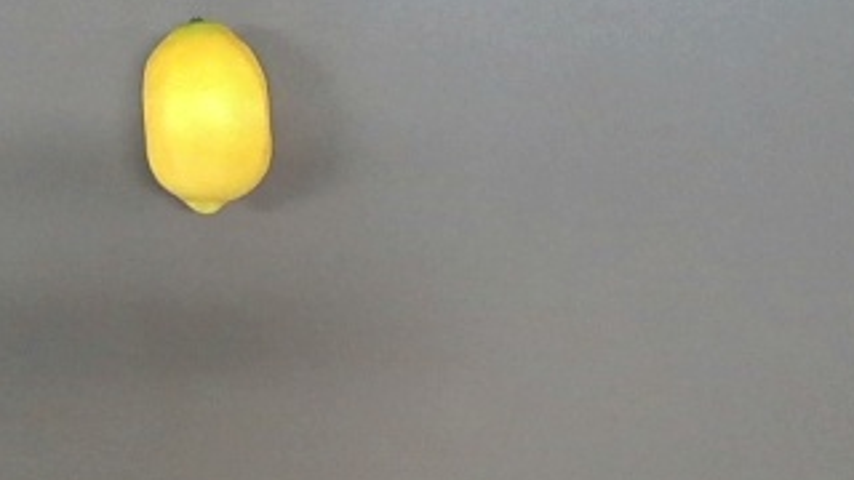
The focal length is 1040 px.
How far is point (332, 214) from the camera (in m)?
0.538
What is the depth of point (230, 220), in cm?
53.9
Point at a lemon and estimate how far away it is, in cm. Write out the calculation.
Position in the image: (204, 81)
Edge pixels: (200, 19), (213, 211)
Size in pixels = sqrt((213 - 200)**2 + (211 - 19)**2) = 192 px
Real size ~ 9.1 cm
Depth = focal length * real size / size in pixels = 1040 * 9.1 / 192 = 49.3 cm
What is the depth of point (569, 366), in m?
0.552
